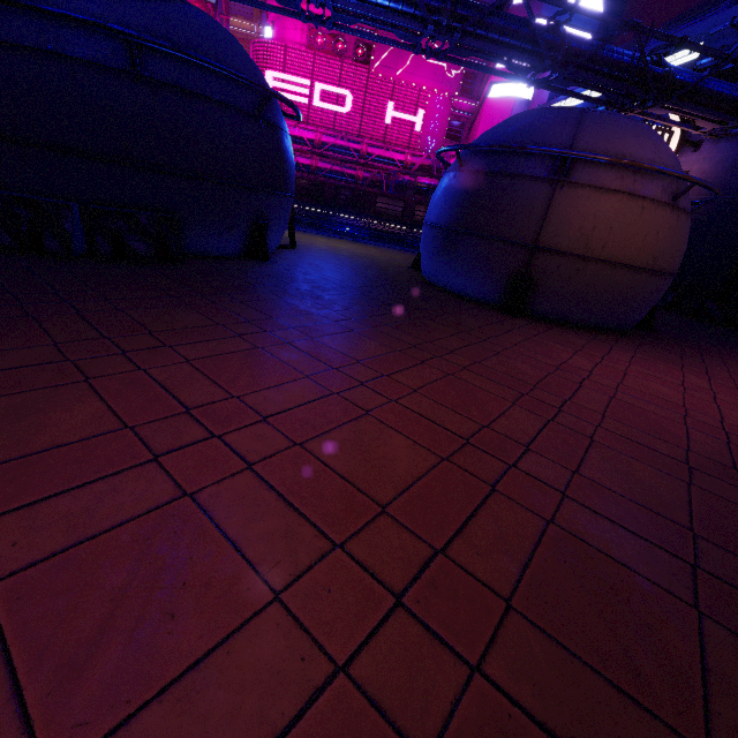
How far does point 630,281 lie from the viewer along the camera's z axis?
912cm

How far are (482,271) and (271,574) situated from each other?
9.45m

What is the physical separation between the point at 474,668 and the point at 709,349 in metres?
12.8

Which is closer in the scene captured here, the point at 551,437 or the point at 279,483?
the point at 279,483

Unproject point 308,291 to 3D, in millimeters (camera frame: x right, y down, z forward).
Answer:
(-1264, -1625, 7703)

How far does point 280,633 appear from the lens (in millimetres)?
1677

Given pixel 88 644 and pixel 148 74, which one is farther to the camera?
pixel 148 74

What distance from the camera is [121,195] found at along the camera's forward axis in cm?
742

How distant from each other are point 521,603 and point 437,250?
1020 cm

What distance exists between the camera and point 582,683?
1729 mm

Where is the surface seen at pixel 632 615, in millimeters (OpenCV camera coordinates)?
(1509, 1410, 2113)

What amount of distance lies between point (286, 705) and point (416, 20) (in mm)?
20831

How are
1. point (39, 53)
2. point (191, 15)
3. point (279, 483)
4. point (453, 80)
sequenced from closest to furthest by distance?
point (279, 483)
point (39, 53)
point (191, 15)
point (453, 80)

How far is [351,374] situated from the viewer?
4.36 m

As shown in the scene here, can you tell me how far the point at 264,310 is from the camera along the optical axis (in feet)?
19.5

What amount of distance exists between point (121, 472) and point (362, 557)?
1616 mm

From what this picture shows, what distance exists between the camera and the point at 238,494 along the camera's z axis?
2.37m

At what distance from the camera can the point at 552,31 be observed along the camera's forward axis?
15422 mm

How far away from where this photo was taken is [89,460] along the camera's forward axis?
2391 mm

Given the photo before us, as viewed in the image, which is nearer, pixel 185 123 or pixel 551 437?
pixel 551 437

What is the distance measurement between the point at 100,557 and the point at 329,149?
46132 millimetres

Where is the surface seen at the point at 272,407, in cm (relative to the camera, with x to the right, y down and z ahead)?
(-88, 35, 338)

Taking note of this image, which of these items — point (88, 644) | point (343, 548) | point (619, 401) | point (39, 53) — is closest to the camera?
point (88, 644)
